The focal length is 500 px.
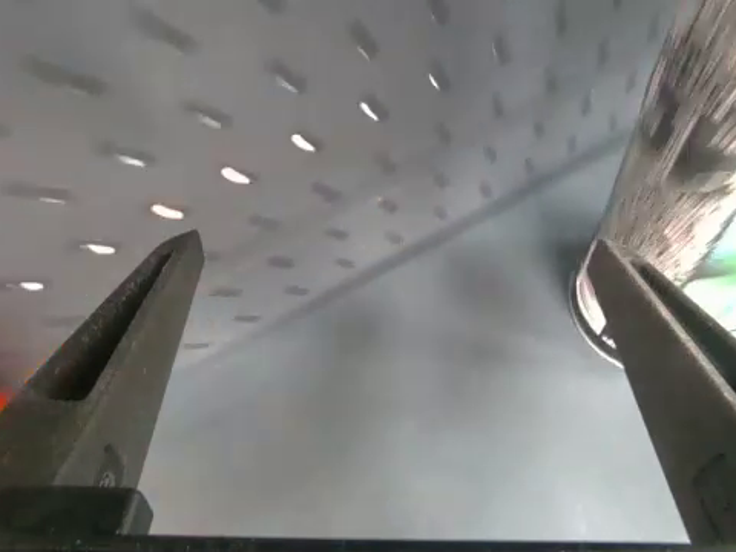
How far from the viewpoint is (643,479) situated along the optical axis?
18.4 cm

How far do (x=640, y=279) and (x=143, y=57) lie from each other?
0.121m

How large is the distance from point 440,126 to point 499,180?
0.054 metres

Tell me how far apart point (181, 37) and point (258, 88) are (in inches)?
0.95

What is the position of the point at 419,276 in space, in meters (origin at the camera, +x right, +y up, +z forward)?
(0.023, 0.000, 0.231)

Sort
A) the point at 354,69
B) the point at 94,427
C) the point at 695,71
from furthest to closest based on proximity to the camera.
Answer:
1. the point at 354,69
2. the point at 695,71
3. the point at 94,427

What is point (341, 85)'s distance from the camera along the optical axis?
0.148 m

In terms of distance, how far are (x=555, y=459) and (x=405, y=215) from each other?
111 mm

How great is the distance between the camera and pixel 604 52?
193 mm

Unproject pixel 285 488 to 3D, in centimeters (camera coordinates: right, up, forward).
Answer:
(-3.2, -8.2, 19.1)

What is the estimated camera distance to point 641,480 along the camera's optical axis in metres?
0.183

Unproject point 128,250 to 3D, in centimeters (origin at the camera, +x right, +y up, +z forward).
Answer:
(-7.5, 0.8, 15.5)

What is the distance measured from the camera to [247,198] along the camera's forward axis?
0.163 m

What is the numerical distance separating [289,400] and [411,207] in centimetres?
9.5

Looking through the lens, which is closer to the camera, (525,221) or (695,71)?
(695,71)

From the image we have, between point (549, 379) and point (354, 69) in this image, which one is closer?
point (354, 69)

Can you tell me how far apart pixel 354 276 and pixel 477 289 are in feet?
0.181

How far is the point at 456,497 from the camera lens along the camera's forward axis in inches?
7.26

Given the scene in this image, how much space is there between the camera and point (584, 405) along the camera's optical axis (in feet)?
0.649

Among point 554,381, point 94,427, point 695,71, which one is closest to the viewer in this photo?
point 94,427

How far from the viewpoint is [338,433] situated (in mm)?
199

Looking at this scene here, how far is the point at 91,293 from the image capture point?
161 millimetres

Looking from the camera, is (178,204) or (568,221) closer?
(178,204)
